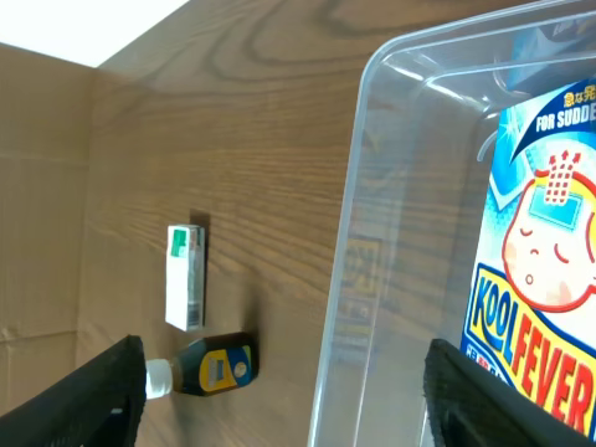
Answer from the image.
Of the blue pack and the container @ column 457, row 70, which do my fingertips lie closer to?
=> blue pack
